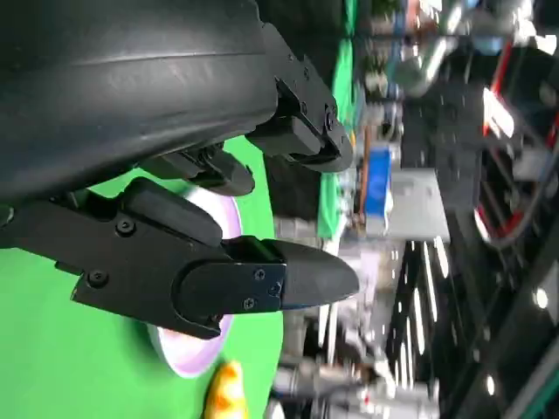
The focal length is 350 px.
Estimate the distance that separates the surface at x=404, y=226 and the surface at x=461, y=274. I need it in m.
4.694 m
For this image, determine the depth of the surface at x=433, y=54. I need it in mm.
1447 mm
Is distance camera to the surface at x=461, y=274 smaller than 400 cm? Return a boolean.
false
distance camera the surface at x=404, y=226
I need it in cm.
152.5 cm
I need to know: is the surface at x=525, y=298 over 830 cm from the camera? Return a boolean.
false
